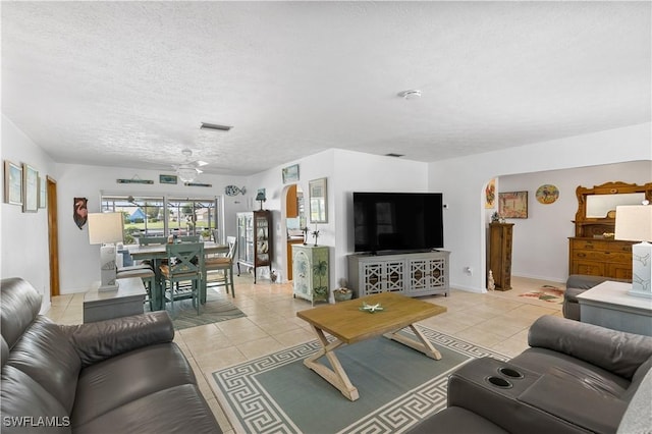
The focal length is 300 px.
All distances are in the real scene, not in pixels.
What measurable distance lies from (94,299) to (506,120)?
13.9 ft

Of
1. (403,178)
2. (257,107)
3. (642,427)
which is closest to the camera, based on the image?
(642,427)

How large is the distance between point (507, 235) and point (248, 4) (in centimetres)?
533

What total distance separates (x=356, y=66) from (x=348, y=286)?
134 inches

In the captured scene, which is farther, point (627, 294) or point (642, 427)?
point (627, 294)

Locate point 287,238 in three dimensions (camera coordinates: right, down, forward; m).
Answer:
(-0.79, 0.45, 6.25)

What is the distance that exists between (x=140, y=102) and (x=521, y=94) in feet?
10.6

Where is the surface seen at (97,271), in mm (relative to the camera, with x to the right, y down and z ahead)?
(-4343, 1035, 5770)

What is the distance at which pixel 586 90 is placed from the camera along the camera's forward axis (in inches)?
97.7

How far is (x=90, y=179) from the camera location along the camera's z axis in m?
5.77

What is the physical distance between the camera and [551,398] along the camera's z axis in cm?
121

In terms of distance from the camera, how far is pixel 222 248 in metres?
4.86

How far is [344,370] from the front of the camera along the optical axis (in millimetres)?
2631

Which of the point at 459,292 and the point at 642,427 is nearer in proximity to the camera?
the point at 642,427

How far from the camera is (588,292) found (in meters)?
2.38

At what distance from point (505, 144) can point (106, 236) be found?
16.3 feet

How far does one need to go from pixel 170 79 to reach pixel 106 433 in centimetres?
211

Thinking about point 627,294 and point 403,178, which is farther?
point 403,178

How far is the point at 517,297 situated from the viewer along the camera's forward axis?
4766 mm

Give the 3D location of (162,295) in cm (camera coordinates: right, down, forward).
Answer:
(-244, 118, 454)

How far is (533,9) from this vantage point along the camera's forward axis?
1486mm

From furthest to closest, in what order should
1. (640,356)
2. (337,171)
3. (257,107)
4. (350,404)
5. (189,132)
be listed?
(337,171) > (189,132) > (257,107) > (350,404) > (640,356)

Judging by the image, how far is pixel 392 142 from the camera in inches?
163
